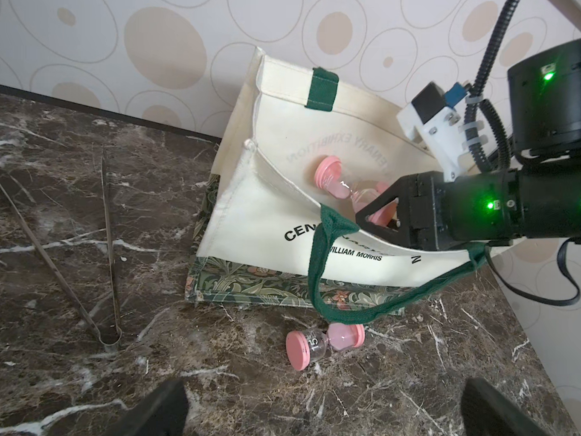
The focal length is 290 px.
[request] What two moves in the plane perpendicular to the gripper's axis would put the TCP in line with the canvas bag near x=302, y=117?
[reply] Left 2.2 cm; up 5.1 cm.
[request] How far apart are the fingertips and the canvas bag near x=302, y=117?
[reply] ~27.7 cm.
